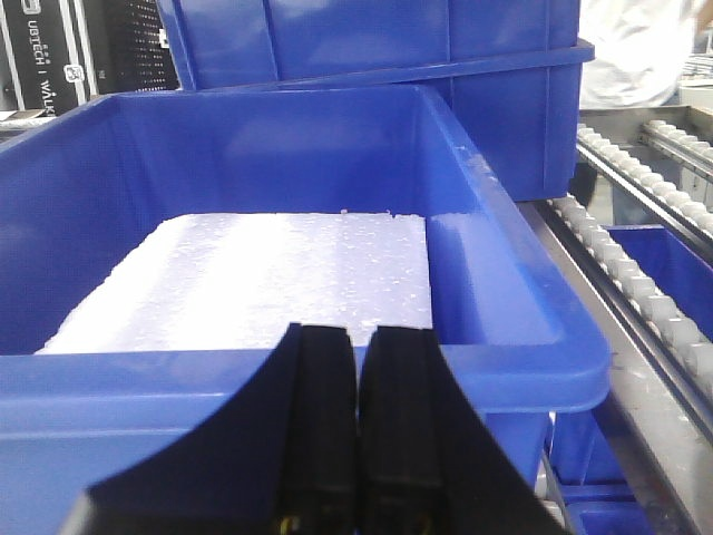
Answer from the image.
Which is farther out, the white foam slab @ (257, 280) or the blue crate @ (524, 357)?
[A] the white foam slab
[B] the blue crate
A
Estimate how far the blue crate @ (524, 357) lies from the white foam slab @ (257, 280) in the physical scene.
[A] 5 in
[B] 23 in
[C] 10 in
C
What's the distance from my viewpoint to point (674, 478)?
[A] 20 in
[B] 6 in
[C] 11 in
C
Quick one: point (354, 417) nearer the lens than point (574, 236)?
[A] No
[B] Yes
B
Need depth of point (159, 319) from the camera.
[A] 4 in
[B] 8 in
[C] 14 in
C
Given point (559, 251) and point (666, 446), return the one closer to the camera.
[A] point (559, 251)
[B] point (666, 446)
B
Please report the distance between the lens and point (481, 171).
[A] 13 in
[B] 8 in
A
